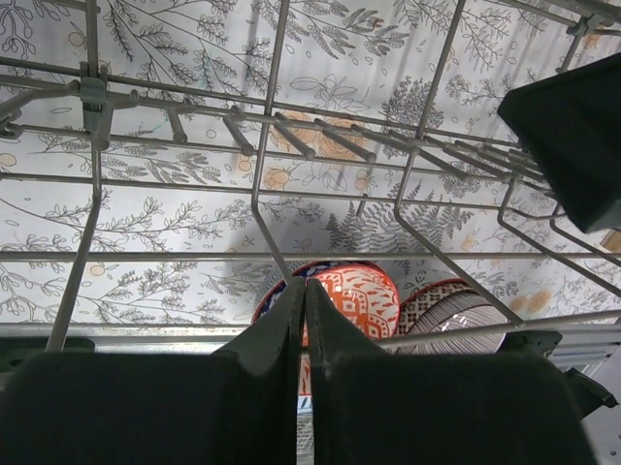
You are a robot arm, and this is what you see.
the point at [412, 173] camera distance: 0.32 m
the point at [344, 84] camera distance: 0.27 m
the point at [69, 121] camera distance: 0.22 m
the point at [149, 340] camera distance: 0.32 m
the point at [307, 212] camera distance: 0.31 m
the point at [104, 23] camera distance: 0.21 m
